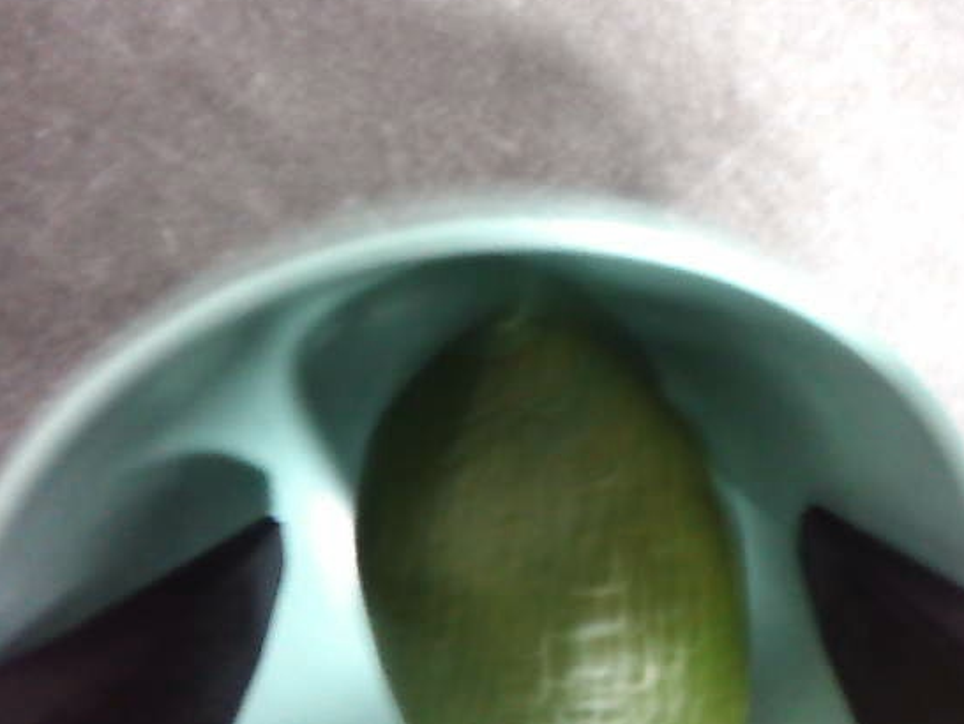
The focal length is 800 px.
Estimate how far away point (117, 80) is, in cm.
12.4
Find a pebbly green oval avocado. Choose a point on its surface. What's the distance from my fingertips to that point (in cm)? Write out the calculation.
Where the fingertips would meet: at (552, 534), depth ≈ 12.3 cm
Pebbly green oval avocado: at (546, 544), depth ≈ 9.0 cm
Ahead = object depth − fingertip depth = 9.0 − 12.3 = -3.3 cm
Right of the fingertips ≈ -0.1 cm
Down from the fingertips ≈ -0.7 cm
Straight-line distance = √(ahead² + right² + down²) = √((-3.3)² + (-0.1)² + (-0.7)²) = 3.4 cm
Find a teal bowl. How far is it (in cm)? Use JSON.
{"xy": [193, 429], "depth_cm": 11.1}
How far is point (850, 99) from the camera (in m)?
0.15
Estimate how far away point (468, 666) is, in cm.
9.0
